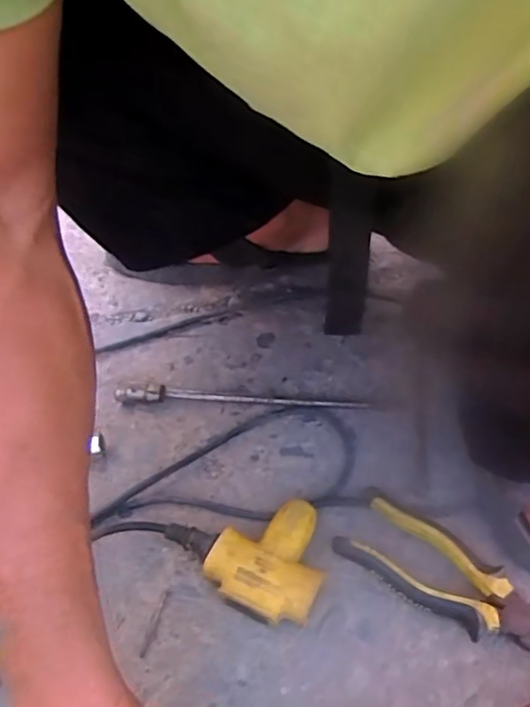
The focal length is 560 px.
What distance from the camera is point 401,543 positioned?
0.441 meters

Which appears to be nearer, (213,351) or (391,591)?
(391,591)

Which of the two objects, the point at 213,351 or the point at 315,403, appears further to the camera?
the point at 213,351

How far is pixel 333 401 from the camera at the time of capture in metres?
0.523

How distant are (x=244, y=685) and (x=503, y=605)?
0.198 m

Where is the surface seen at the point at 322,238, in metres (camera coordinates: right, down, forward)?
(0.068, -0.123, 0.604)

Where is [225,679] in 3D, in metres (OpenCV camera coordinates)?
(-0.024, 0.231, 0.395)

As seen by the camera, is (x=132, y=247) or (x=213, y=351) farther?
(x=213, y=351)

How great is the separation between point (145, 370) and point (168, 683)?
28.1 cm

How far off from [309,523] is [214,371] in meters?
0.193

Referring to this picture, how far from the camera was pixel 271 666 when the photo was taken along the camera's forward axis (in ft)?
1.291

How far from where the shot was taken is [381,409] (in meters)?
0.517

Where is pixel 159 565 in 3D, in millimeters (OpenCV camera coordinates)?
(-77, 167, 448)

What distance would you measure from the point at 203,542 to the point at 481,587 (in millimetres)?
215

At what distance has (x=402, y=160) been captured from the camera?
10.05 inches

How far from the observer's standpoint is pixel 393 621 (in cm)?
40.8

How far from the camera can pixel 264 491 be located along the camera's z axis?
18.82 inches

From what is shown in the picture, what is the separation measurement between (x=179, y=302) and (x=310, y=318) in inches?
5.70

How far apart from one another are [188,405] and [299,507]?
0.156m

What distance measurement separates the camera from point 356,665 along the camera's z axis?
38.8 centimetres

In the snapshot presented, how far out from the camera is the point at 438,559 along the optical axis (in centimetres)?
42.9

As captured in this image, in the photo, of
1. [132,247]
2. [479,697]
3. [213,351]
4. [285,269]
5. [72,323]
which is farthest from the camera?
[285,269]

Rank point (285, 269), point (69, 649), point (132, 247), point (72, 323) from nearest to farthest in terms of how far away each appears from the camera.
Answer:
point (69, 649) → point (72, 323) → point (132, 247) → point (285, 269)
